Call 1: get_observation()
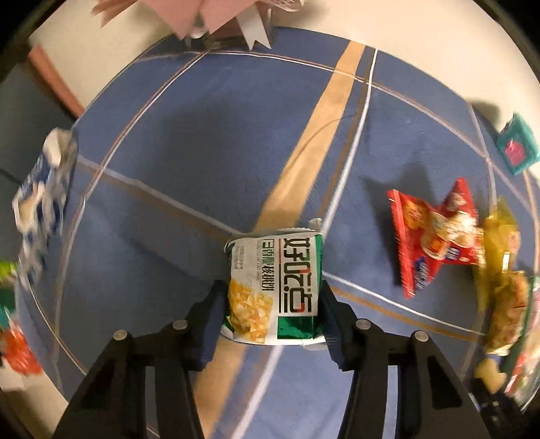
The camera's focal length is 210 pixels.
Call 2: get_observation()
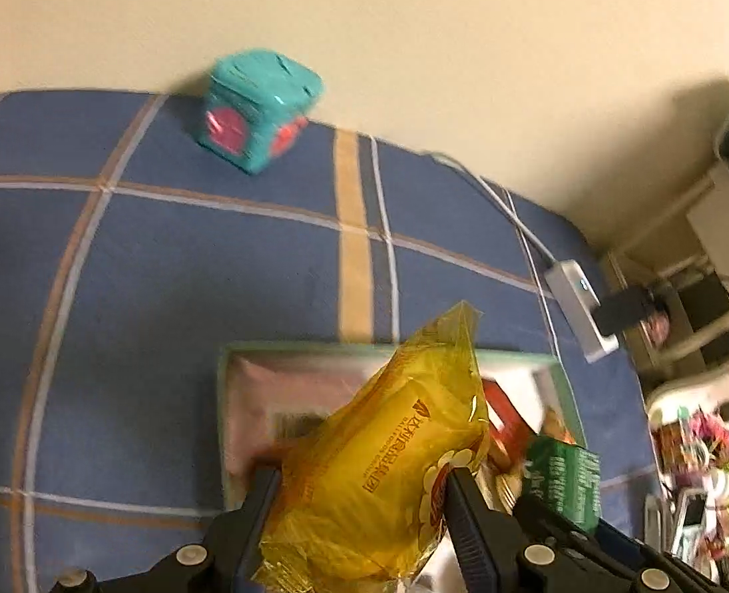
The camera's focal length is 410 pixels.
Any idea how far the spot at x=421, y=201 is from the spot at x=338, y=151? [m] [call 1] 0.077 m.
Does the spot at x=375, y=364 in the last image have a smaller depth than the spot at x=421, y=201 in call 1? No.
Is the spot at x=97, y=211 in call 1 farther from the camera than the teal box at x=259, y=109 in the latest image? No.
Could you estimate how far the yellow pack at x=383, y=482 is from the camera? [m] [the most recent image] 0.101 m.
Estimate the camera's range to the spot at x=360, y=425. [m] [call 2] 0.114 m.
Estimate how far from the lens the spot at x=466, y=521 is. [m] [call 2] 0.083 m.
